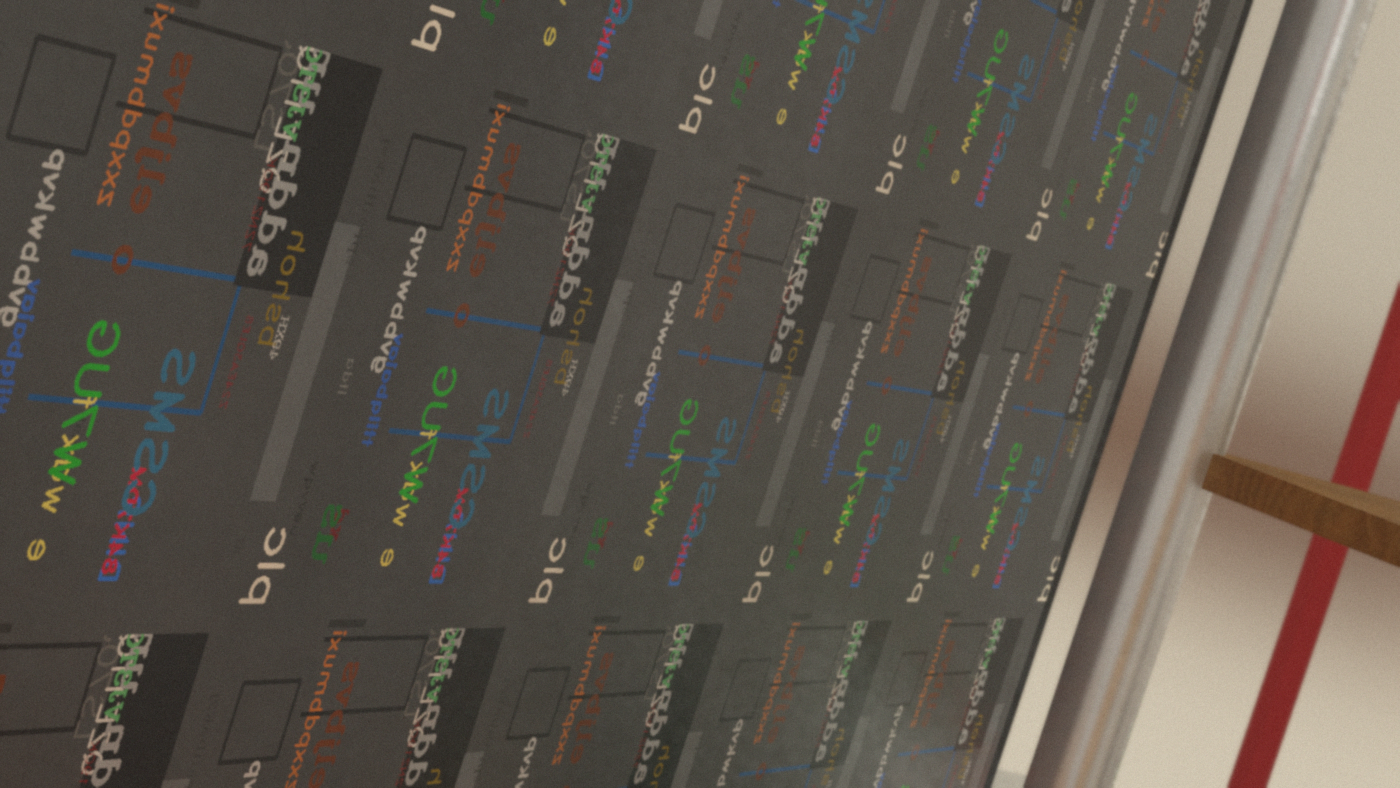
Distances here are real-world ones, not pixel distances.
| line length the point at (975, 103) to the point at (921, 750) | 8.5 inches. |
| camera-to-point at (930, 778) distance | 35.1 inches. |
| which farther the point at (768, 771) vs the point at (998, 779) | The point at (998, 779). |
| camera range to the point at (848, 706) | 32.1 inches. |
| depth of the point at (975, 103) | 29.9 inches. |
| sensor-to-point at (1003, 781) distance | 232.6 inches. |
| line length the point at (930, 778) to the point at (768, 771) | 4.8 inches. |
